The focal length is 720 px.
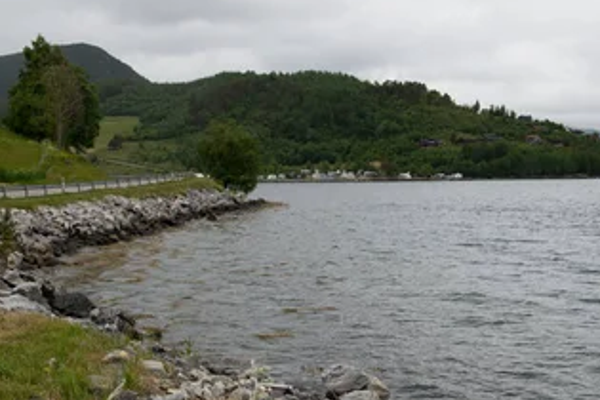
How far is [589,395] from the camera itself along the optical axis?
1722 cm

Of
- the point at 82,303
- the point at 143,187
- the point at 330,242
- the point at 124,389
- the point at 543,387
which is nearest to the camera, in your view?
the point at 124,389

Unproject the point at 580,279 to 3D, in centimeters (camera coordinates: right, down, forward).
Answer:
(1442, 407, 3681)

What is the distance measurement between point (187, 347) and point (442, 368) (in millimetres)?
7171

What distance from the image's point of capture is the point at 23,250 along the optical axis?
37.8 metres

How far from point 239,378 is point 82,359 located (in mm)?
4044

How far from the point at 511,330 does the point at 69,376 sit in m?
16.8

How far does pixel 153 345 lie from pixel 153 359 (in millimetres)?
4300

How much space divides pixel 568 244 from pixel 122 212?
1382 inches

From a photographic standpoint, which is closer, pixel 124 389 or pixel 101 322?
pixel 124 389

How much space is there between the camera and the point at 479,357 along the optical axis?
2071cm

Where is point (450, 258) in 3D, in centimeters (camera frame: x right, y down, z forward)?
(960, 370, 4584)

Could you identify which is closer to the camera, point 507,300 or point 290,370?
point 290,370

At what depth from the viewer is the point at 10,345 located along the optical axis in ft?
43.8

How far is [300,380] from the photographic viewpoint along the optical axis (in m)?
18.1

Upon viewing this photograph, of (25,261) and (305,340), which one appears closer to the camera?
(305,340)

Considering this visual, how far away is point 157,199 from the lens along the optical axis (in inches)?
2854

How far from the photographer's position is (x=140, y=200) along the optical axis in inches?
2631

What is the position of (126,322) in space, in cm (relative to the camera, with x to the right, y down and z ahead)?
(-513, 364, 2180)

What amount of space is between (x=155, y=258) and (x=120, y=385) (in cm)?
3198

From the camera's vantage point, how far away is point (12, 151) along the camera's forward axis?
75.7 m

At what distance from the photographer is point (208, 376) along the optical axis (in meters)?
15.2

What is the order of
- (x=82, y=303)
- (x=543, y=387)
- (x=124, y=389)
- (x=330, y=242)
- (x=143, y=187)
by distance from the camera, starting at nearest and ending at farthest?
(x=124, y=389) → (x=543, y=387) → (x=82, y=303) → (x=330, y=242) → (x=143, y=187)
